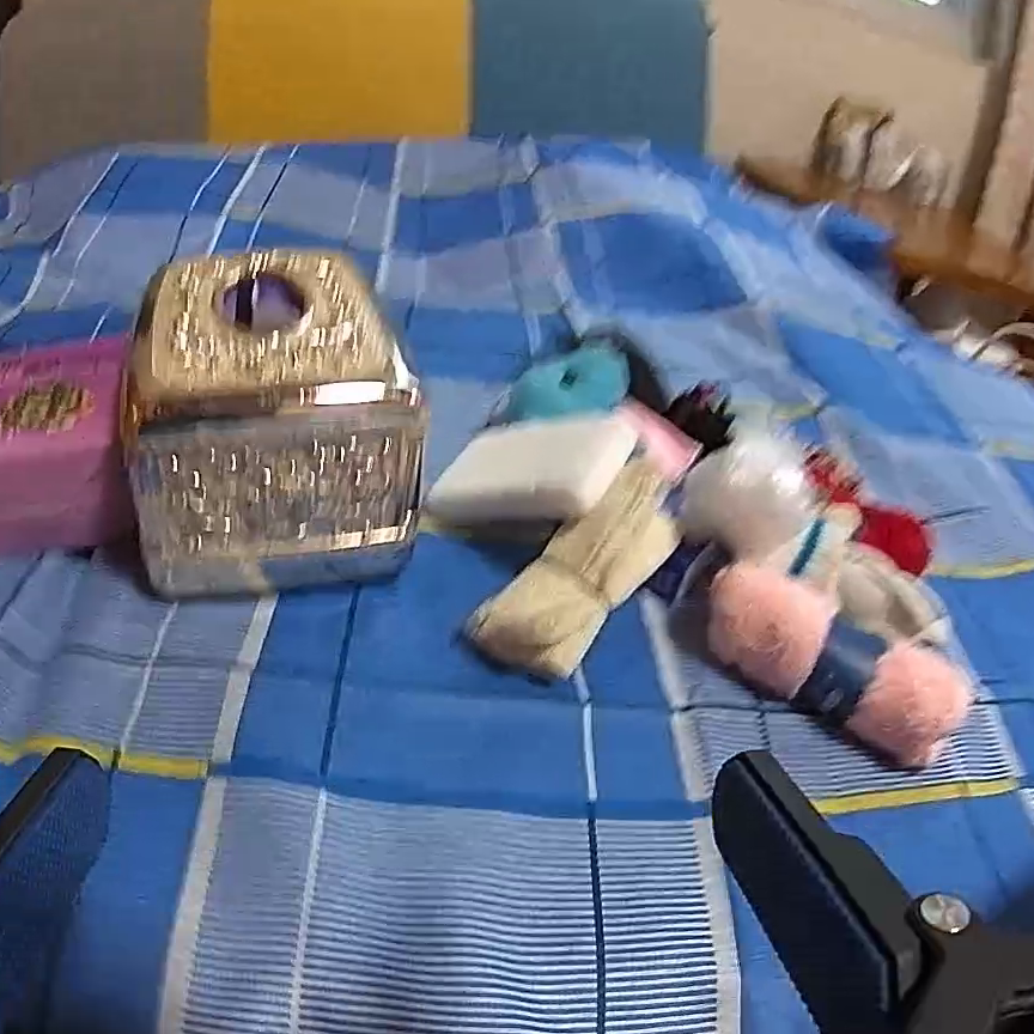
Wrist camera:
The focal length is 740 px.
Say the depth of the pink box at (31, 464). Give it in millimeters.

308

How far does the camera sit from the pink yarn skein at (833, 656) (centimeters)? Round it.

26

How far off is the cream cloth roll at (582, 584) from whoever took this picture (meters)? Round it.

0.29

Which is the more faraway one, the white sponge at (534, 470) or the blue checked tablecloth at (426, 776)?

white sponge

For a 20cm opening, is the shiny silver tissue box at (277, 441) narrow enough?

yes

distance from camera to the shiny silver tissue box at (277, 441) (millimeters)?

270

